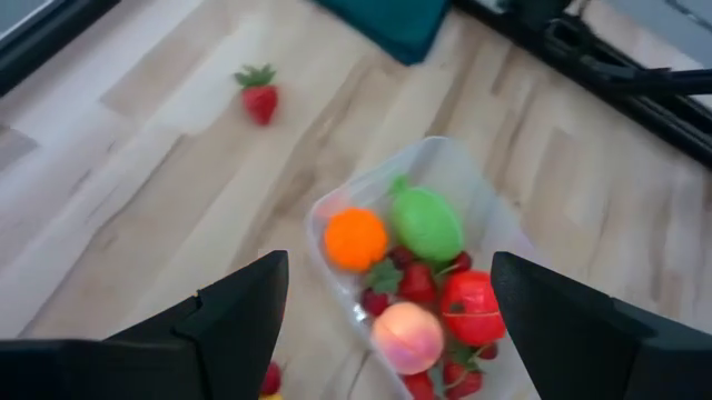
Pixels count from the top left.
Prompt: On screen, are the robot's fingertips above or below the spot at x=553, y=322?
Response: above

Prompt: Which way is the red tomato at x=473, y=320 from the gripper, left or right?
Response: right

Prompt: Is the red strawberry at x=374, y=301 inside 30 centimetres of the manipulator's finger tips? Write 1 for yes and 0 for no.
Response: 1

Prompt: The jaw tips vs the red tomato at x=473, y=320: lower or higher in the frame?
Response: higher

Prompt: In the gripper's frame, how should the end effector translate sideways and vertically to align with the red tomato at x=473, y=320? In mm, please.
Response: right by 78 millimetres, down by 125 millimetres

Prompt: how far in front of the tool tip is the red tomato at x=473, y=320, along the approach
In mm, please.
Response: around 135 millimetres

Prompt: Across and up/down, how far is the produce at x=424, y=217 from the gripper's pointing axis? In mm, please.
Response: right by 43 millimetres, down by 56 millimetres

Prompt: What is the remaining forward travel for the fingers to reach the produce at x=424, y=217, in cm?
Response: around 17.9 centimetres

